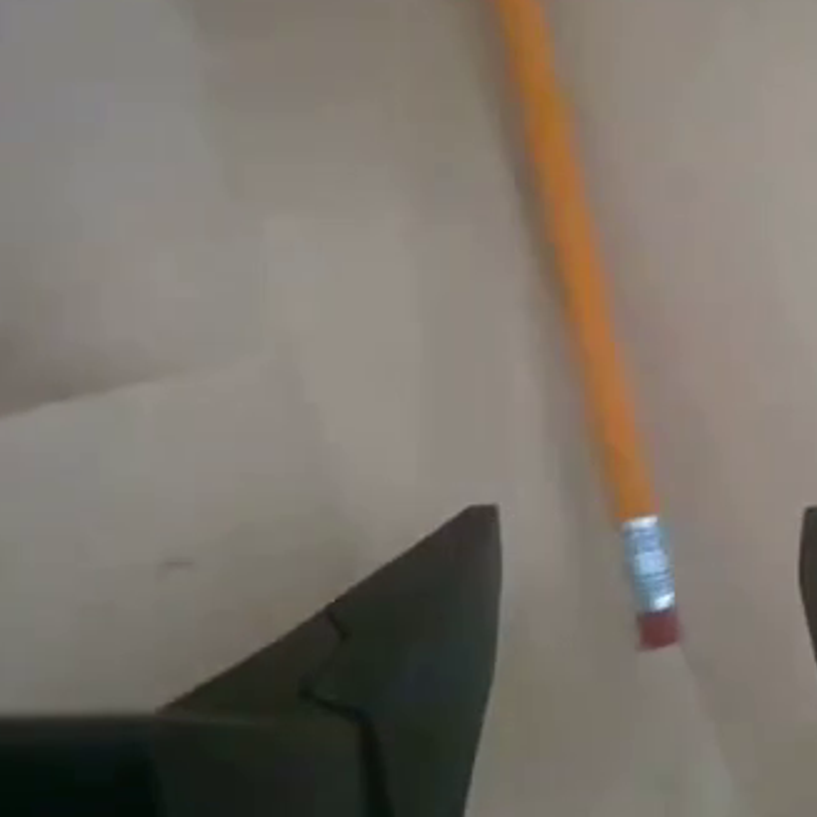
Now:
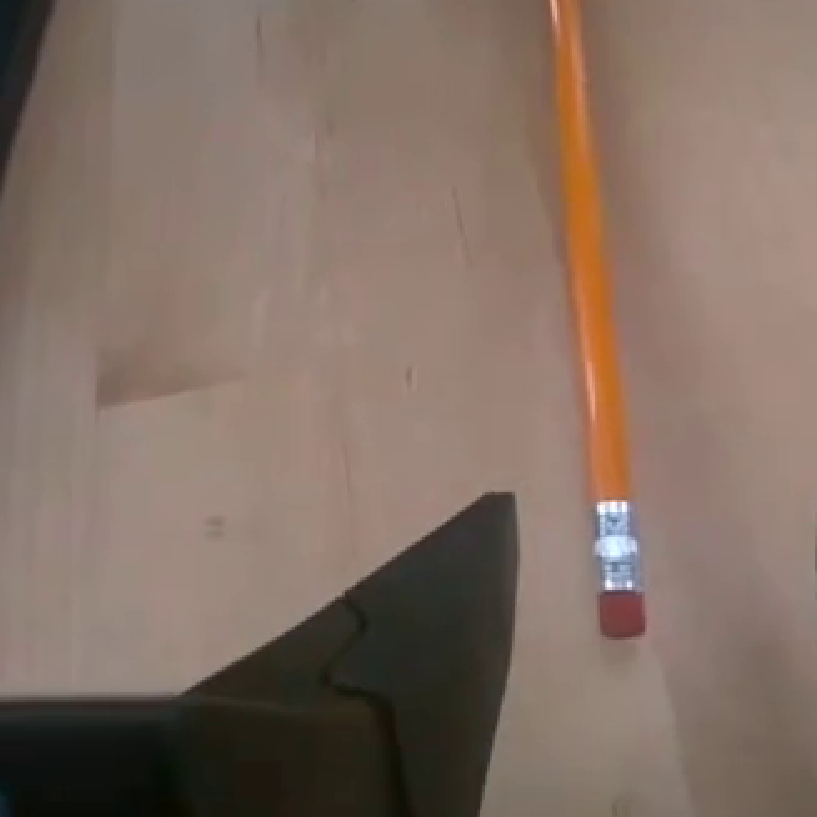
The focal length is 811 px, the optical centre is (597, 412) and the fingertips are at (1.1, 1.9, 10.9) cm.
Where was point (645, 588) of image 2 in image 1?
[676, 603]
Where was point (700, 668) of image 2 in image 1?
[729, 673]
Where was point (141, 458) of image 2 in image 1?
[33, 482]
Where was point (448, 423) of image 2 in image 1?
[427, 428]
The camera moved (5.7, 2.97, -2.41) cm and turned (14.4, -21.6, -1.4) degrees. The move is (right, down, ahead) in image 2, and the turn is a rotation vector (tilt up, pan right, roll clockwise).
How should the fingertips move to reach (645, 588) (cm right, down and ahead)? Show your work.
In image 1: (676, 603)
Lens distortion: small
With the camera's turn undone = (676, 603) rotated by (-14.4, 21.6, 1.4) degrees = (1034, 887)
Shift in x = 1034 - 645 = 389 px
Pixels from centre = 1034 - 597 = 437 px
Depth = (focal length * move right - pixels from centre * move ahead) / shift = (811 * 5.7 - 437 * (-2.41)) / 389 = (4622.7 - (-1053.17)) / 389 = 5675.87 / 389 = 14.6 cm
Right of the camera = (x - centre x) * depth / focal length = (645 - 597) * 14.6 / 811 = 0.9 cm
Down from the camera = (y - centre y) * depth / focal length = (588 - 412) * 14.6 / 811 = 3.2 cm
Offset = (right, down, depth) - fingertips = (0.9, 3.2, 14.6) - (1.1, 1.9, 10.9) = (-0.2, 1.3, 3.7) cm
Between the fingers? no
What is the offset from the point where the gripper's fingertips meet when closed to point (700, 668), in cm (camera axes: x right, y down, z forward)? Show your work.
In image 1: (729, 673)
Lens distortion: small
With the camera's turn undone = (729, 673) rotated by (-14.4, 21.6, 1.4) degrees = (1118, 1003)
Shift in x = 1118 - 700 = 418 px
Pixels from centre = 1118 - 597 = 521 px
Depth = (focal length * move right - pixels from centre * move ahead) / shift = (811 * 5.7 - 521 * (-2.41)) / 418 = (4622.7 - (-1255.61)) / 418 = 5878.31 / 418 = 14.1 cm
Right of the camera = (x - centre x) * depth / focal length = (700 - 597) * 14.1 / 811 = 1.8 cm
Down from the camera = (y - centre y) * depth / focal length = (668 - 412) * 14.1 / 811 = 4.5 cm
Offset = (right, down, depth) - fingertips = (1.8, 4.5, 14.1) - (1.1, 1.9, 10.9) = (0.7, 2.6, 3.2) cm
Between the fingers? no
